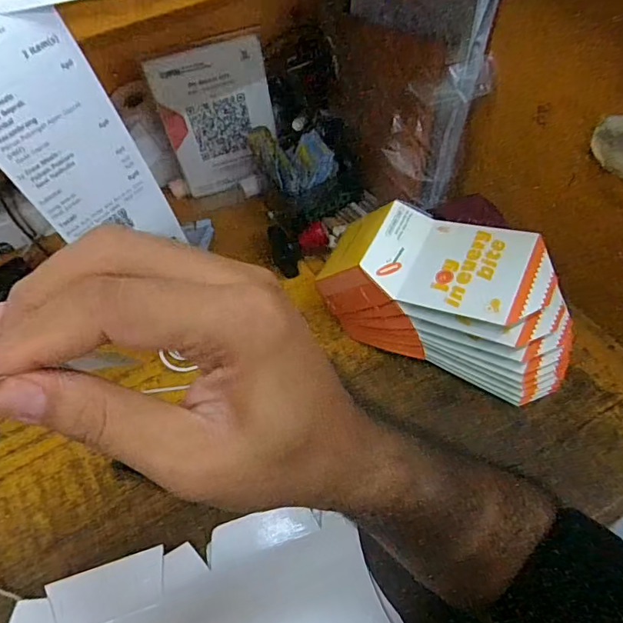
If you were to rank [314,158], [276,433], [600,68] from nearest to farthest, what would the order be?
[276,433]
[600,68]
[314,158]

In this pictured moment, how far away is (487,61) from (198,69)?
1.112 feet

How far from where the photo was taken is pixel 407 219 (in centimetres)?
51.2

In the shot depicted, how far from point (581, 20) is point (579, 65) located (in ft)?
0.118

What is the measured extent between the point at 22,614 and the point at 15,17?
46.8 centimetres

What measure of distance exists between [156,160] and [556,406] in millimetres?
620

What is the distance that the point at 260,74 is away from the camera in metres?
0.649

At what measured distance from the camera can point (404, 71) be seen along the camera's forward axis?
56.1cm

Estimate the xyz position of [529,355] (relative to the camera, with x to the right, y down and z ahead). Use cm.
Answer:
(20.6, 4.2, 45.8)

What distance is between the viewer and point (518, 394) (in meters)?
0.493

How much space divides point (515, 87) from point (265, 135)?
0.957 ft

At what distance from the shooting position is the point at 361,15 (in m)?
0.605

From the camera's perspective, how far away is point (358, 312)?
538mm

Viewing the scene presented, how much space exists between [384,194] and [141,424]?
54.1 cm

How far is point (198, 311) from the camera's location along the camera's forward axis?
15.8 centimetres

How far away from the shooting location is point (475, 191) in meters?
0.631

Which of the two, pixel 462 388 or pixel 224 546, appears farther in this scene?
pixel 462 388

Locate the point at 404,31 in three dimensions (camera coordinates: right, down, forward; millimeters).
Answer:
(104, -309, 556)

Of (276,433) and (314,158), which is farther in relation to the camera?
(314,158)

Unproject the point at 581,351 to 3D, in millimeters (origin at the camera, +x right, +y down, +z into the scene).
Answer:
(303, 44, 539)

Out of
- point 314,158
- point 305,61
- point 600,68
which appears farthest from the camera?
point 305,61

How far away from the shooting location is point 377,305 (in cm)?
50.8
